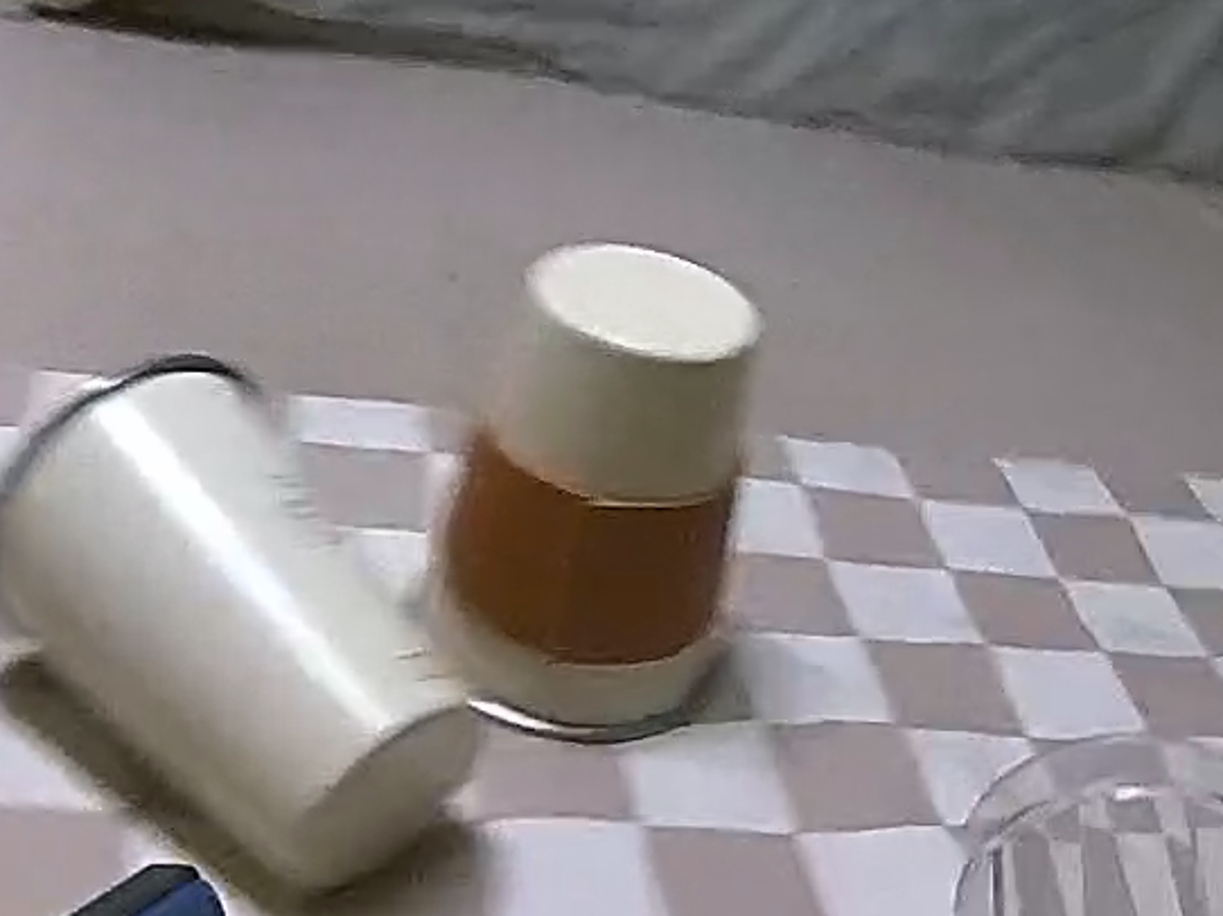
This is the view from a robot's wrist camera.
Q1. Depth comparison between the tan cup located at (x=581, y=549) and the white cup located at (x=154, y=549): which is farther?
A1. The tan cup

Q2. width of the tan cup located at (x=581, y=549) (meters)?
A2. About 0.067 metres

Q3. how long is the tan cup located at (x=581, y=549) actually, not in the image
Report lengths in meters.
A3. About 0.121 metres

